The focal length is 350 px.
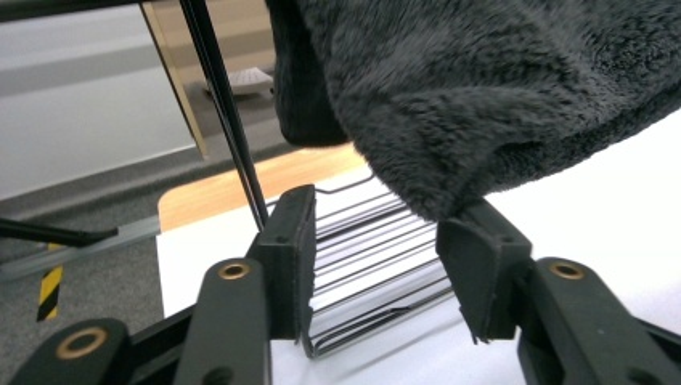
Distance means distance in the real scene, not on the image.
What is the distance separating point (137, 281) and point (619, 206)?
1208mm

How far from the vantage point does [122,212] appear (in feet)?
4.191

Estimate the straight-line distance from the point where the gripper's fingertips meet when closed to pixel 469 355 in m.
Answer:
0.222

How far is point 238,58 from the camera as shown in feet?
4.305

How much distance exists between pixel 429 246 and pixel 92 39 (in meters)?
1.210

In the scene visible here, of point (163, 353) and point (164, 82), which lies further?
point (164, 82)

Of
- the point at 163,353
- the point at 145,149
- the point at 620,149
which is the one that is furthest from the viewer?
the point at 145,149

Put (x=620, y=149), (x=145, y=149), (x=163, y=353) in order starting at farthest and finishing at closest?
(x=145, y=149) → (x=620, y=149) → (x=163, y=353)

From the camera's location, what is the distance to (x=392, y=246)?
14.01 inches

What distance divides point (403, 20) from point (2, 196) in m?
1.621

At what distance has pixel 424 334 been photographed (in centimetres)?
28.9

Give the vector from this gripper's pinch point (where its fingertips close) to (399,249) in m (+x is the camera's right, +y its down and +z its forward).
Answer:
(0.049, 0.050, 0.239)

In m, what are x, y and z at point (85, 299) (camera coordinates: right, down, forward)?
(-0.777, 0.325, 1.053)

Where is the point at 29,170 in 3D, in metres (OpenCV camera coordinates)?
(-1.072, -0.076, 1.191)

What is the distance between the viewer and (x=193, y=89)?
6.316ft

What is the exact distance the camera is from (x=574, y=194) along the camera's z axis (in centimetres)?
39.9

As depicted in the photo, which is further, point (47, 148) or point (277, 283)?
point (47, 148)

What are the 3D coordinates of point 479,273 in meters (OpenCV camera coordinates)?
(0.031, 0.018, 0.079)

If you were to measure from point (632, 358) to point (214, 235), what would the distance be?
1.235ft

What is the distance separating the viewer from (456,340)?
28.4 centimetres

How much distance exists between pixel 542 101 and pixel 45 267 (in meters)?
1.495

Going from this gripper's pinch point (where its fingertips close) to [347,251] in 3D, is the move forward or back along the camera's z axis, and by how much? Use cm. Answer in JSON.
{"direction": "forward", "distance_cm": 24.1}

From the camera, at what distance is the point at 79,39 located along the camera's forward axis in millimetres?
1037

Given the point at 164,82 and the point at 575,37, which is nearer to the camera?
the point at 575,37

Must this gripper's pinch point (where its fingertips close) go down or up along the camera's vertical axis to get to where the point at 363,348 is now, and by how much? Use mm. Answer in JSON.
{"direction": "down", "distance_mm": 119}

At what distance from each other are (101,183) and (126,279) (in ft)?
1.480

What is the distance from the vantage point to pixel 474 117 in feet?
0.323
